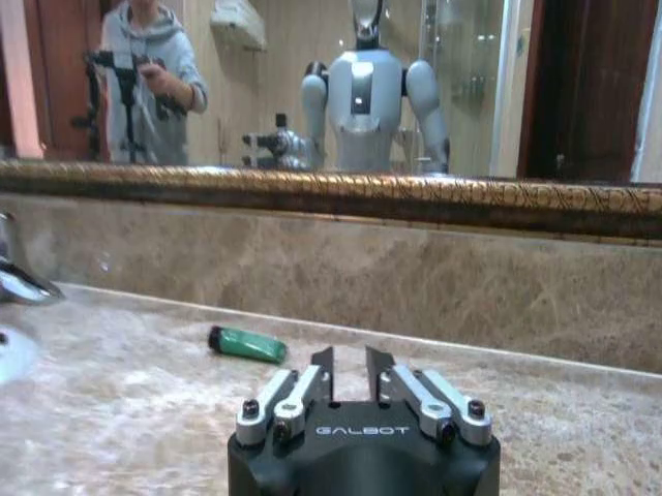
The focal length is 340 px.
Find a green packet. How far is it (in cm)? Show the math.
Pixel: (246, 345)
Endpoints: (208, 337), (287, 352)
Size in pixels = sqrt((287 - 208)^2 + (352 - 337)^2) = 80 px
Actual size: about 10.2 cm
Depth = focal length * actual size / size in pixels = 340 * 10.2 / 80 = 43.3 cm
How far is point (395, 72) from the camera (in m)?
1.222
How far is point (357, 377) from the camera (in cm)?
40.5
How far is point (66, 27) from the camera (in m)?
1.928
